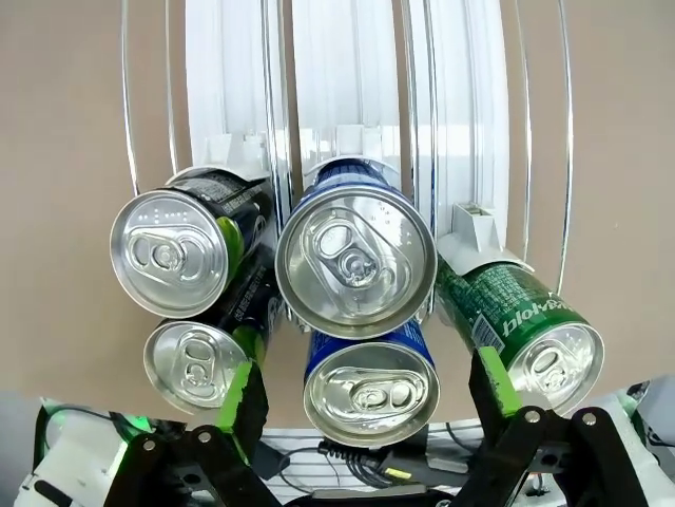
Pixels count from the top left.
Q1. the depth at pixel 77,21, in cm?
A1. Depth: 20.7 centimeters.

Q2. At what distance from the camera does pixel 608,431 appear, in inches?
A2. 3.1 inches, roughly.

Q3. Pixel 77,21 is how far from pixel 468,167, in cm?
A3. It's about 31.9 centimeters.

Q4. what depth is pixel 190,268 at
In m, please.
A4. It's about 0.137 meters away.

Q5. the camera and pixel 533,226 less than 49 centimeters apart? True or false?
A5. True.

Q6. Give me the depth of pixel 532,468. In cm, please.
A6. It's 8.8 centimeters away.

